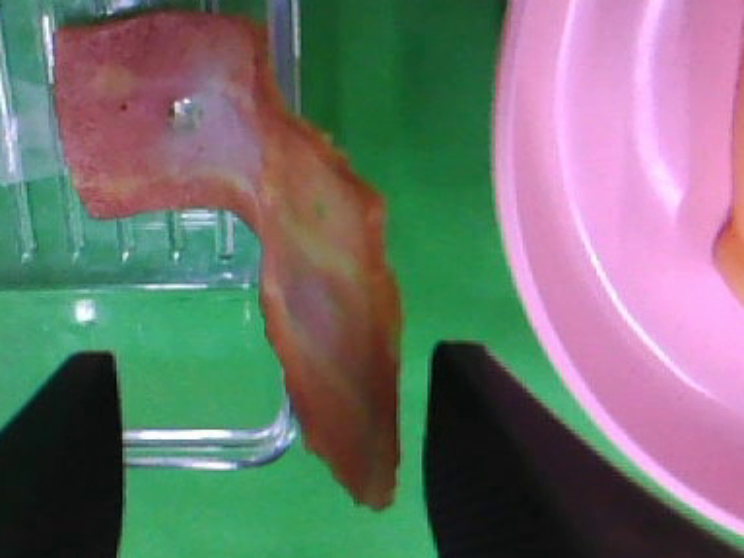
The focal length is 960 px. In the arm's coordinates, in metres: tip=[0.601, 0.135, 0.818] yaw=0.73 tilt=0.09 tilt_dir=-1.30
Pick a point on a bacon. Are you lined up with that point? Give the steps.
Bacon: pixel (177, 119)
Going straight down, the gripper lands at: (268, 357)
Offset right in the image ≈ -0.020 m
Offset up in the image ≈ 0.006 m
Image right, in the arm's axes = (cos(yaw), sin(yaw)) = (cos(0.73), sin(0.73)) = (0.745, 0.667)
Image up, in the arm's axes = (-sin(yaw), cos(yaw)) = (-0.667, 0.745)
Move = offset right * image right + offset up * image up = -0.020 * (0.745, 0.667) + 0.006 * (-0.667, 0.745) = (-0.019, -0.009) m
Goal = tip + move = (0.601, 0.135) + (-0.019, -0.009) = (0.582, 0.126) m
Length of the move = sqrt((-0.019)^2 + (-0.009)^2) = 0.021 m
Lined up (within 0.02 m)? 0.021 >= 0.02, so no
